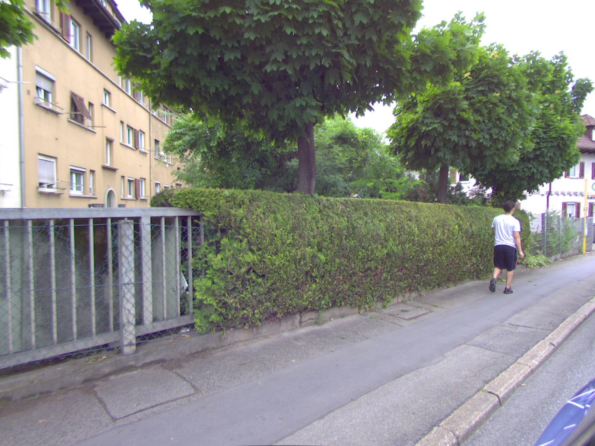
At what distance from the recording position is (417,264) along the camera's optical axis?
6.26m

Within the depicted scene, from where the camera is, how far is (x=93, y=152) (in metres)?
16.7

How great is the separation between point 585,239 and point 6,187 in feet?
76.6

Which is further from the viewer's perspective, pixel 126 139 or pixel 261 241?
pixel 126 139

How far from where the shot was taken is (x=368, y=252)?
5.25 metres

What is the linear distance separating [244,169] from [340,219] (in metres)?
8.47

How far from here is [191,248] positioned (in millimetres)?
3737

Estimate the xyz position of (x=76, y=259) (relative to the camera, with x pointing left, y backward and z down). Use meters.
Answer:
(1.80, -2.94, 0.29)

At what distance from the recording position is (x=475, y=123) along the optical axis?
691 centimetres

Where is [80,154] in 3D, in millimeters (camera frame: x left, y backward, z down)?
(9321, -15470, -2830)

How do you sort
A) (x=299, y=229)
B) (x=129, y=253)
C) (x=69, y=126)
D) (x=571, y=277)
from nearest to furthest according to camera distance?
(x=129, y=253) < (x=299, y=229) < (x=571, y=277) < (x=69, y=126)

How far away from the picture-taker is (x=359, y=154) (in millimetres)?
12837

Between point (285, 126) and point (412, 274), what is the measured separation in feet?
11.7

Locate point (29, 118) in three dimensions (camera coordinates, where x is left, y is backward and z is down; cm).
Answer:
(898, -1197, -338)

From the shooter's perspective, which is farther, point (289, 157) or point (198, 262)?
point (289, 157)

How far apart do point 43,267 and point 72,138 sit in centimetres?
1453

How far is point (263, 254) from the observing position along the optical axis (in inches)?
153

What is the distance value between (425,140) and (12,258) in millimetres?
6595

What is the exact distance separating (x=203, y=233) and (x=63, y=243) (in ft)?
4.02

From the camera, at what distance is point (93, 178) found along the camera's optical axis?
1679cm

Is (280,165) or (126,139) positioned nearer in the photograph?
(280,165)

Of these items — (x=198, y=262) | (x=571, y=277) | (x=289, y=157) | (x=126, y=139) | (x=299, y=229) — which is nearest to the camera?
(x=198, y=262)

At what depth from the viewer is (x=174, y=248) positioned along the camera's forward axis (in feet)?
11.8
